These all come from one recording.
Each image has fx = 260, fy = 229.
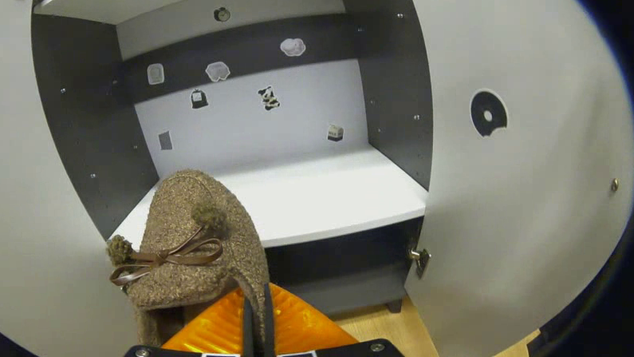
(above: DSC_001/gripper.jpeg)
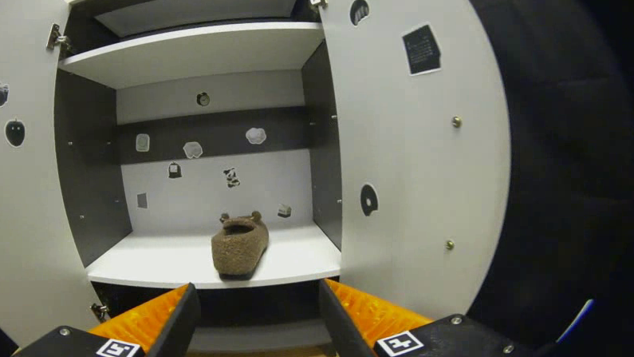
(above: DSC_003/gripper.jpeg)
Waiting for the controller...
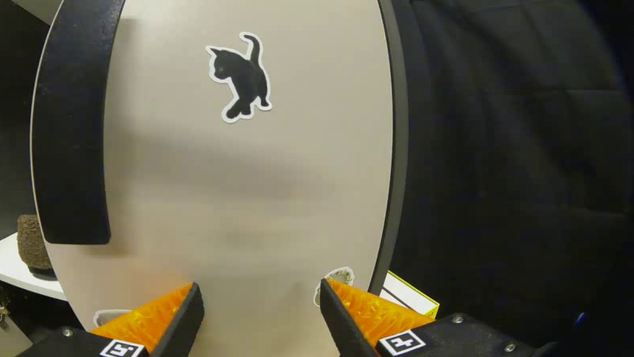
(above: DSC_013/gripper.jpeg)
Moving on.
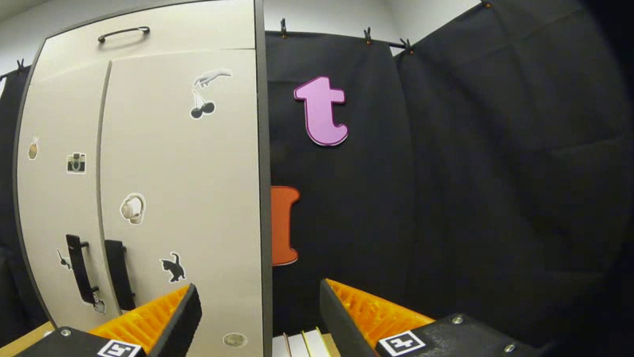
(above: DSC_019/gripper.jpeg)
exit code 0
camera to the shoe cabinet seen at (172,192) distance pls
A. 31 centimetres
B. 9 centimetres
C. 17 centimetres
A
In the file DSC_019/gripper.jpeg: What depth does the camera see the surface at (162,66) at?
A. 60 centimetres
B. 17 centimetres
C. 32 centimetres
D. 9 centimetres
C
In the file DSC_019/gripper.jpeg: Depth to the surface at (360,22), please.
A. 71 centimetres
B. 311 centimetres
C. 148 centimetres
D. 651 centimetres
C
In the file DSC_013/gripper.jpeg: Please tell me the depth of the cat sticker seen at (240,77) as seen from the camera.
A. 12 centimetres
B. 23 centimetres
A
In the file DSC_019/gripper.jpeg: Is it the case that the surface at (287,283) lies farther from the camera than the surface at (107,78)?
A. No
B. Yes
B
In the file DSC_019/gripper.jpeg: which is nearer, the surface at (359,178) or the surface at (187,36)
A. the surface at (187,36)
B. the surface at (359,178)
A
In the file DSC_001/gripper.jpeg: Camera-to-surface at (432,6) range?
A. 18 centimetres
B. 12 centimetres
A
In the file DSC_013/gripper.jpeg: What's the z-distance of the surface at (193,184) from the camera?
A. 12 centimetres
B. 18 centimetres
A
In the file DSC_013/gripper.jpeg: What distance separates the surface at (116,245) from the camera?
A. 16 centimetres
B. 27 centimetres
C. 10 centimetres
C
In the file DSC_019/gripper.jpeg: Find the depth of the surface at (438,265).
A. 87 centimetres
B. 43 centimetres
A
